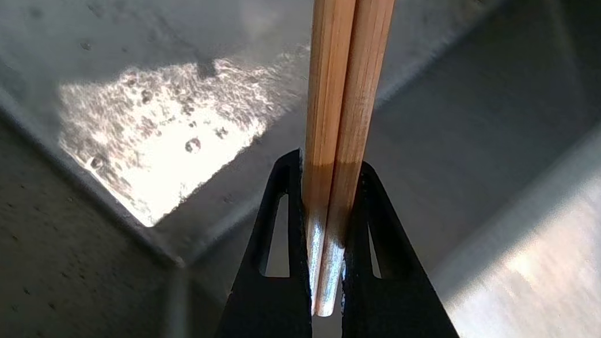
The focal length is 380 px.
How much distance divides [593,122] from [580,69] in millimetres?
49

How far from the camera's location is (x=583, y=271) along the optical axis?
0.623ft

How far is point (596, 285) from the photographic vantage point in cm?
19.3

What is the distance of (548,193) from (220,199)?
25.0 centimetres

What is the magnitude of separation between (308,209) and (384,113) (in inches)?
9.42

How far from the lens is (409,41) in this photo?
35.5 centimetres

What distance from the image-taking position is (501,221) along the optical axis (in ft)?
0.600

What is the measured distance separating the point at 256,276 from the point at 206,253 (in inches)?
10.26

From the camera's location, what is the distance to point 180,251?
0.336m

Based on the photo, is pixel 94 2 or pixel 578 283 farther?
pixel 94 2

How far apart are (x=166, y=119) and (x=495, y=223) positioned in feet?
0.838

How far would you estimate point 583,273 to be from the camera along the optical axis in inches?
7.48

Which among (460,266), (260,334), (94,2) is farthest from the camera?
(94,2)

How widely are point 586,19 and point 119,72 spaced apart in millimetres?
335

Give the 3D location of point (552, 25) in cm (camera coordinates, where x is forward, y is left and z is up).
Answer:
(27.2, -17.8, 10.1)

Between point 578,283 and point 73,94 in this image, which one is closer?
point 578,283

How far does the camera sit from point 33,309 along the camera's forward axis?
0.567 feet

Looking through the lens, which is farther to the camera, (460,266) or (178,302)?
(178,302)

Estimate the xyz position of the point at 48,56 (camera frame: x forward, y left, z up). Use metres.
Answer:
(0.275, 0.190, 0.085)

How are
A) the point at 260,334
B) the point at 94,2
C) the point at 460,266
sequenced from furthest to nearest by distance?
1. the point at 94,2
2. the point at 460,266
3. the point at 260,334

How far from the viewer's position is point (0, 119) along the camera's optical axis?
0.851ft

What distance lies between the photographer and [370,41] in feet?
0.253

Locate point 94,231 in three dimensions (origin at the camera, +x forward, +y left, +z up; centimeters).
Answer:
(26.8, 15.3, -4.6)
